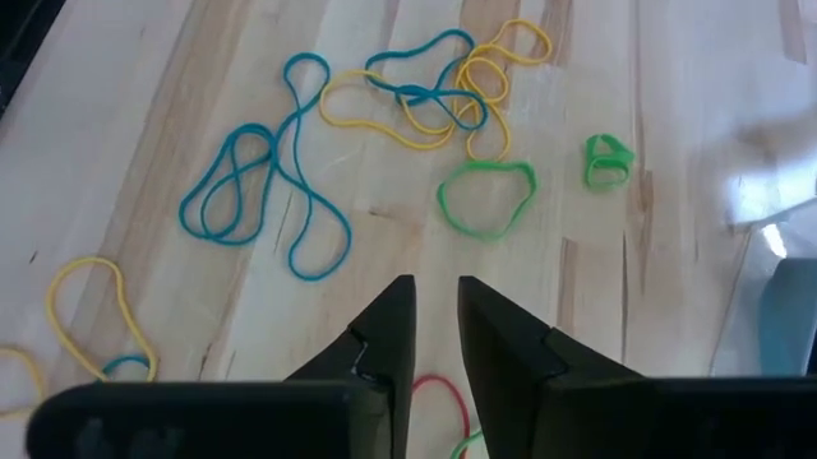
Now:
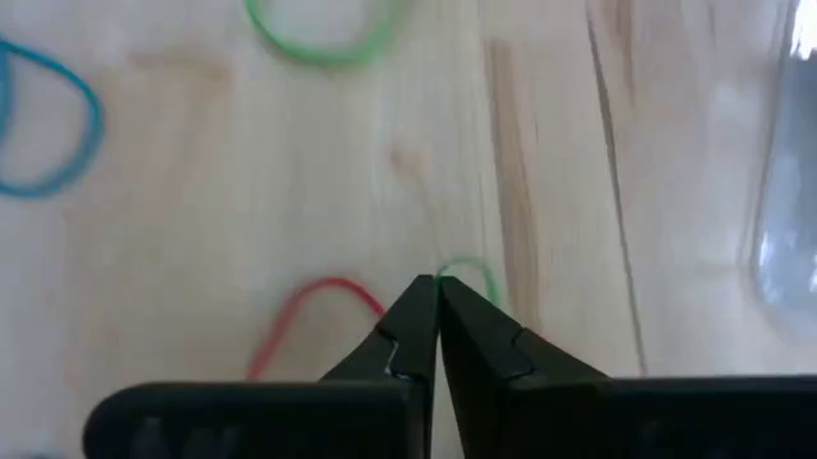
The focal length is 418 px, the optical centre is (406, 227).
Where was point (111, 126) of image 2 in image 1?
[355, 248]
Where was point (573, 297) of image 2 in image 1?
hidden
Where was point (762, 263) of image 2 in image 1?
hidden
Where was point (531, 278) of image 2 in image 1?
hidden
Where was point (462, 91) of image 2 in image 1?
[546, 266]
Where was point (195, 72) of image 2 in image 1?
[403, 225]
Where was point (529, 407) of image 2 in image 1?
on the gripper
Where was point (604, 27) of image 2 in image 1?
[633, 242]
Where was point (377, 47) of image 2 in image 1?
[503, 231]
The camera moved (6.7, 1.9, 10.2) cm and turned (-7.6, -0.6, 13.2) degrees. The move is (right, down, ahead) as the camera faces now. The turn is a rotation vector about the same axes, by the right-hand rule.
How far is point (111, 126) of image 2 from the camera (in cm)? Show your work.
Same point in image 1: (355, 248)
Lens distortion: small
Without the rotation = (355, 248) rotated by (7.6, 0.6, -13.2) degrees = (359, 204)
Shift in x = 359 - 111 = 248 px
Pixels from centre = 359 - 406 = -47 px
Depth = (focal length × move right - pixels from centre × move ahead) / shift = (418 × 6.7 - (-47) × 10.2) / 248 = (2800.6 - (-479.4)) / 248 = 3280 / 248 = 13.2 cm
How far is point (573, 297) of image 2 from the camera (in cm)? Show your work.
Same point in image 1: hidden, so can't triangulate
Depth ≈ 14.0 cm
